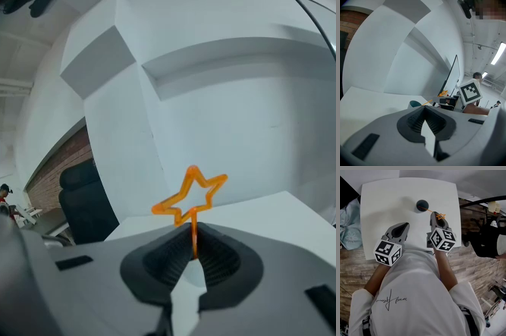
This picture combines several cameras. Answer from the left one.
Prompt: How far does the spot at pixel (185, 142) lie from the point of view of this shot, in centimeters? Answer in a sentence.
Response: The distance between the lens and the spot at pixel (185, 142) is 60.6 cm.

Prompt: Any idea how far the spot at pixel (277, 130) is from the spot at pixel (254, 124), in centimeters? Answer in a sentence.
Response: The vector from the spot at pixel (277, 130) to the spot at pixel (254, 124) has a length of 14.4 cm.

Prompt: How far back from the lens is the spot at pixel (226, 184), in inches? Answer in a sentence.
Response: The camera sees the spot at pixel (226, 184) at a depth of 22.7 in.

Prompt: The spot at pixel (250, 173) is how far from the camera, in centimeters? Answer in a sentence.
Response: The camera sees the spot at pixel (250, 173) at a depth of 51.4 cm.

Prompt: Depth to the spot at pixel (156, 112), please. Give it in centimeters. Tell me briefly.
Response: The spot at pixel (156, 112) sits 52.9 cm from the camera.

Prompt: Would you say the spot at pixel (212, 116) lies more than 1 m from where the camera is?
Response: No.

